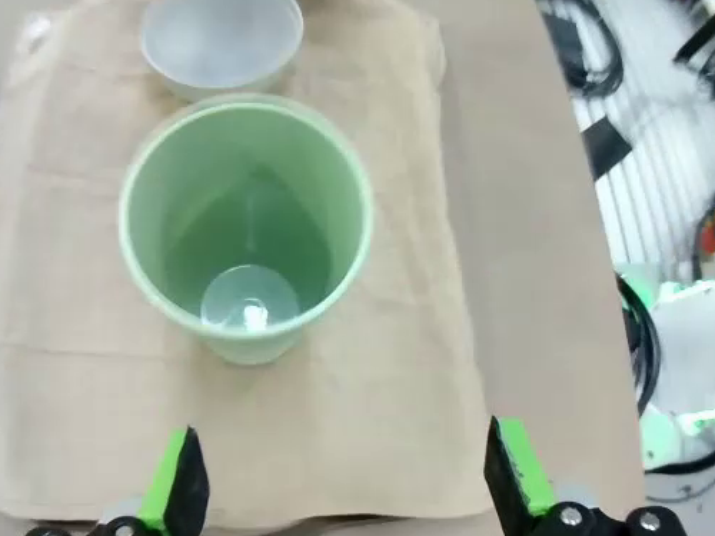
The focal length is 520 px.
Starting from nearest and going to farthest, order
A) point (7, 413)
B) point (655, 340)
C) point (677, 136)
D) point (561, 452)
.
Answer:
point (7, 413), point (561, 452), point (655, 340), point (677, 136)

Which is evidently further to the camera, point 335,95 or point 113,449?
point 335,95

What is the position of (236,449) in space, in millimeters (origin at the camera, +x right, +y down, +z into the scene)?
(-74, 109, 295)

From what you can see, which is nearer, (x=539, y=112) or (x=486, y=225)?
(x=486, y=225)

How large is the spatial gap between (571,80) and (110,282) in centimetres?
61.5

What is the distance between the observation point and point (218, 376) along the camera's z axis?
308mm

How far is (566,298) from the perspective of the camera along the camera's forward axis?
1.240 feet

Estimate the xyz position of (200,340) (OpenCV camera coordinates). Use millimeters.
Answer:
(-97, 45, 310)

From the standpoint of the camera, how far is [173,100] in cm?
35.9

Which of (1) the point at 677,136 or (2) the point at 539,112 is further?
(1) the point at 677,136

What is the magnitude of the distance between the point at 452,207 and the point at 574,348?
141mm

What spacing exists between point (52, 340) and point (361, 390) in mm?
205

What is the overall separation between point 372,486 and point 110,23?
1.317 ft

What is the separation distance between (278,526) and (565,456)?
0.209 metres

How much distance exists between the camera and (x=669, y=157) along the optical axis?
0.648 m

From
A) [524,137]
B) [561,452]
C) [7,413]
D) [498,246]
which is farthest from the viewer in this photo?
[524,137]

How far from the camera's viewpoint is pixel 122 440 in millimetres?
284

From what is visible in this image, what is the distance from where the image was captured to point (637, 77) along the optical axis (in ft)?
2.261

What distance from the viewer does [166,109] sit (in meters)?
0.357

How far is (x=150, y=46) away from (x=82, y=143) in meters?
0.086

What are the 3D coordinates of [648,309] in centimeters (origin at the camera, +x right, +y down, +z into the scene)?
(33.7, 4.6, 53.6)

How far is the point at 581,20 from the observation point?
2.304ft

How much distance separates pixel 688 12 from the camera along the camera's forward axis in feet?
2.621
